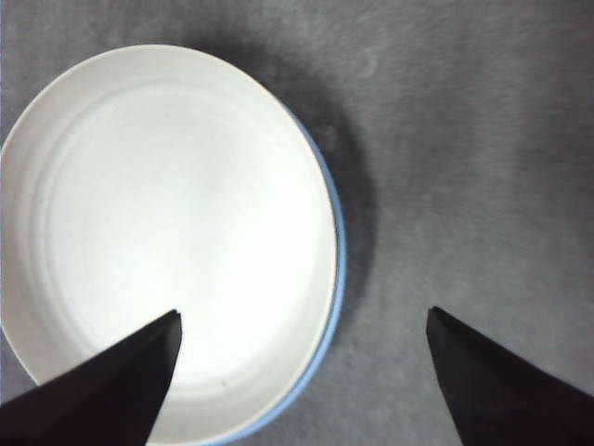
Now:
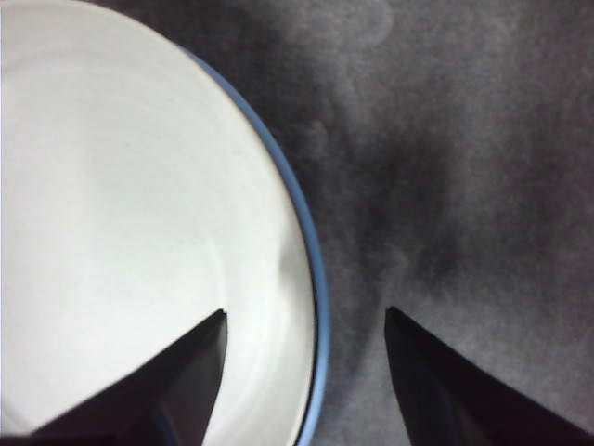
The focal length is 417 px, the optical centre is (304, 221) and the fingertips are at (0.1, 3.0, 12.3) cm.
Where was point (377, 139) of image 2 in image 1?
[369, 136]
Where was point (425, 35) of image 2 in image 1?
[398, 71]
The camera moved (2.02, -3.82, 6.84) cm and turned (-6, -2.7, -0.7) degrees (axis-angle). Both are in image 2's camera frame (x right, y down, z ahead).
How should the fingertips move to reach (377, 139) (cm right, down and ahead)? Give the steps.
Match in image 1: (369, 136)
Lens distortion: small
Corrected for the turn = (369, 136) rotated by (6, 2.7, 0.7) degrees = (393, 89)
Parallax in y = 89 - 139 = -50 px
Pixels from centre = 89 - 221 = -132 px
Depth = (focal length · move down - pixels from centre · move ahead) / parallax = (417 · (-3.82) - (-132) · 6.84) / (-50) = (-1592.94 - (-902.88)) / (-50) = -690.06 / (-50) = 13.8 cm
Right of the camera = (x - centre x) · depth / focal length = (377 - 304) · 13.8 / 417 = 2.4 cm
Down from the camera = (y - centre y) · depth / focal length = (139 - 221) · 13.8 / 417 = -2.7 cm
From the fingertips = (right, down, depth) - fingertips = (2.4, -2.7, 13.8) - (0.1, 3.0, 12.3) = (2.3, -5.7, 1.5) cm
If I closed now, would that point be between the fingertips? no
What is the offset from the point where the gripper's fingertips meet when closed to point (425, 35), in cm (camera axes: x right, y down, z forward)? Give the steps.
Match in image 1: (398, 71)
Lens distortion: small
Corrected for the turn = (398, 71) rotated by (6, 2.7, 0.7) degrees = (426, 19)
Parallax in y = 19 - 35 = -16 px
Pixels from centre = 19 - 221 = -202 px
Depth = (focal length · move down - pixels from centre · move ahead) / parallax = (417 · (-3.82) - (-202) · 6.84) / (-16) = (-1592.94 - (-1381.68)) / (-16) = -211.26 / (-16) = 13.2 cm
Right of the camera = (x - centre x) · depth / focal length = (425 - 304) · 13.2 / 417 = 3.8 cm
Down from the camera = (y - centre y) · depth / focal length = (35 - 221) · 13.2 / 417 = -5.9 cm
From the fingertips = (right, down, depth) - fingertips = (3.8, -5.9, 13.2) - (0.1, 3.0, 12.3) = (3.7, -8.9, 0.9) cm
If I closed now, would that point be between the fingertips? no
